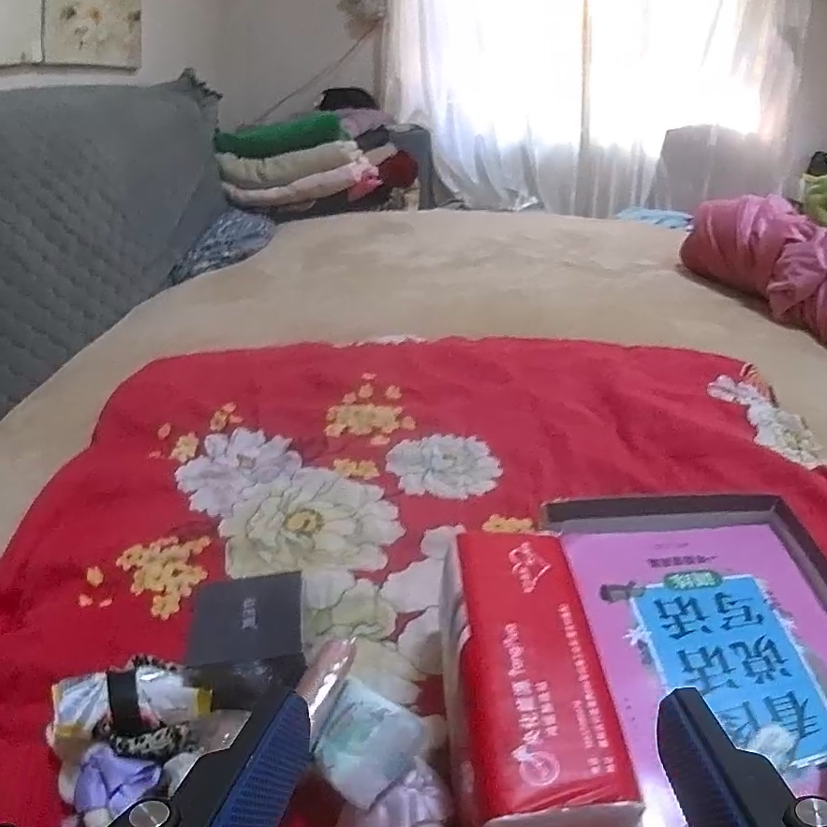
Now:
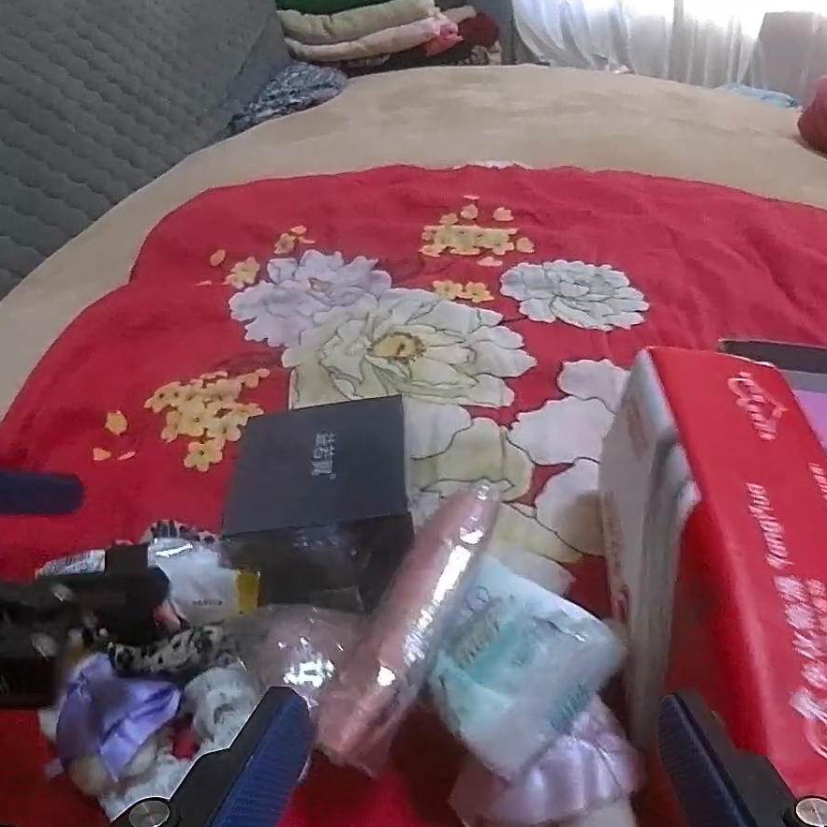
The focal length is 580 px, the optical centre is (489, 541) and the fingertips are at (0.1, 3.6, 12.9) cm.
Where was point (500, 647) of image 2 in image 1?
[353, 730]
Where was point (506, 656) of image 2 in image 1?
[355, 735]
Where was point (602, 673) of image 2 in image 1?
[421, 745]
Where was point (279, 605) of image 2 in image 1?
[224, 710]
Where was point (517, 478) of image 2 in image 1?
[385, 623]
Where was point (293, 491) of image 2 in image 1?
[230, 637]
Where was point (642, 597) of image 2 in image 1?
[449, 699]
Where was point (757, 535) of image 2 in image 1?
[504, 657]
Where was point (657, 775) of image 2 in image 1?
[457, 807]
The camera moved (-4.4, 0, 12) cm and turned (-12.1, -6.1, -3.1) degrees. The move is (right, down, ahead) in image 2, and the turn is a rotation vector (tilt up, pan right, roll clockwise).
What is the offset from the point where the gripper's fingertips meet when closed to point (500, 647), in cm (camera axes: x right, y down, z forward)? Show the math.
Same point in image 1: (353, 730)
Lens distortion: too large to triangulate
Depth by eye ~ 16.6 cm
Right of the camera = (x - centre x) * depth / focal length = (500 - 489) * 16.6 / 580 = 0.3 cm
Down from the camera = (y - centre y) * depth / focal length = (647 - 541) * 16.6 / 580 = 3.0 cm
From the fingertips = (right, down, depth) - fingertips = (0.3, 3.0, 16.6) - (0.1, 3.6, 12.9) = (0.2, -0.6, 3.7) cm
If I closed now, would that point be between the fingertips? no
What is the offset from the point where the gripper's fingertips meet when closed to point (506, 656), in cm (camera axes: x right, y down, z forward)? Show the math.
Same point in image 1: (355, 735)
Lens distortion: too large to triangulate
Depth by eye ~ 16.4 cm
Right of the camera = (x - centre x) * depth / focal length = (506 - 489) * 16.4 / 580 = 0.5 cm
Down from the camera = (y - centre y) * depth / focal length = (656 - 541) * 16.4 / 580 = 3.3 cm
From the fingertips = (right, down, depth) - fingertips = (0.5, 3.3, 16.4) - (0.1, 3.6, 12.9) = (0.4, -0.3, 3.5) cm
If I closed now, would that point be between the fingertips? no
